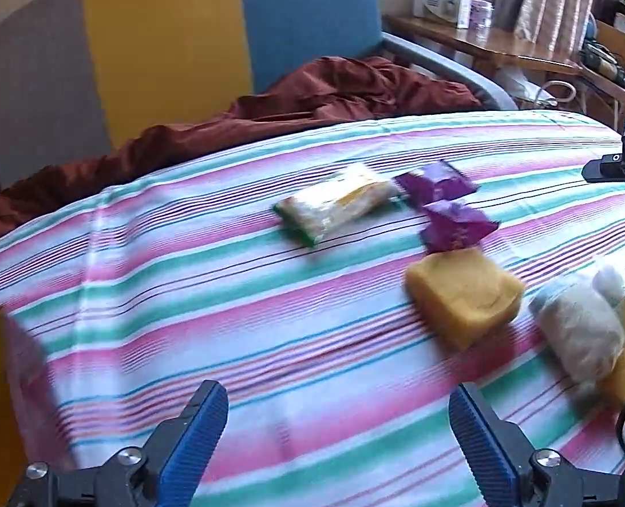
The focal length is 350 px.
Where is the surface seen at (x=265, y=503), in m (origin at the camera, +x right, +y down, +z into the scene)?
(-0.026, 0.124, 0.143)

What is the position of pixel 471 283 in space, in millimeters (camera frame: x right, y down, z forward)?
(99, 17, 204)

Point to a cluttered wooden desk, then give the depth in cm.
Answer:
(489, 40), 83.2 cm

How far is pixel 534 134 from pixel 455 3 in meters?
0.814

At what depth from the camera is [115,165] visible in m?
0.367

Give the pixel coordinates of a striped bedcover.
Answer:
(225, 290)

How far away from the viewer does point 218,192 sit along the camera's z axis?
325mm

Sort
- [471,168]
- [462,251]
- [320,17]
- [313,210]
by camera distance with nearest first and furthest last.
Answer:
[462,251] → [313,210] → [471,168] → [320,17]

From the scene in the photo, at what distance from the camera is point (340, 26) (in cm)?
77.2

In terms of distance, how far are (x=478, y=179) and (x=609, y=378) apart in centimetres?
23.9

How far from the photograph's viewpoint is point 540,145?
399mm

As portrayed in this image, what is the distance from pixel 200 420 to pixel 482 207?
0.301 metres

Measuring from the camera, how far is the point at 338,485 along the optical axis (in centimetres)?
14.9

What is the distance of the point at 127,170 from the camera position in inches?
14.38

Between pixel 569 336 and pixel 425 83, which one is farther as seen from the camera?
pixel 425 83

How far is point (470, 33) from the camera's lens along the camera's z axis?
89.7cm

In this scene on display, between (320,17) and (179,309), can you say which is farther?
(320,17)

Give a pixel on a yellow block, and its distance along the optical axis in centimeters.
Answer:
[462, 298], 19.7 centimeters

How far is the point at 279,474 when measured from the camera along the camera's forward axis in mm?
155

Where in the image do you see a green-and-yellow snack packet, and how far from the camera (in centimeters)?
[333, 206], 27.4 centimeters

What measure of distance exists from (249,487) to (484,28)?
149.5cm
